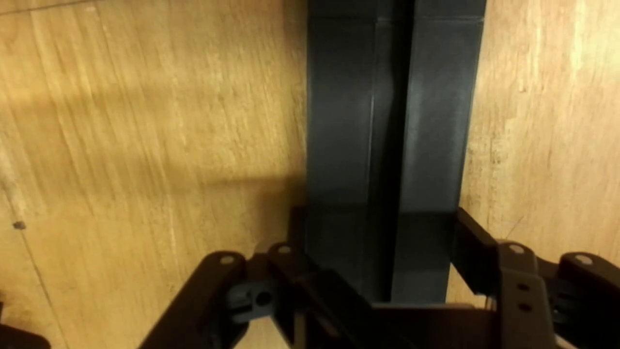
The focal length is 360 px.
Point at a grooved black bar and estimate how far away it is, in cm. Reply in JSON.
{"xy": [446, 34], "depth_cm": 12.7}
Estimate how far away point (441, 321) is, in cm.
9.0
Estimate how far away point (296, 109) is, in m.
0.151
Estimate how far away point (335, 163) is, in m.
0.140
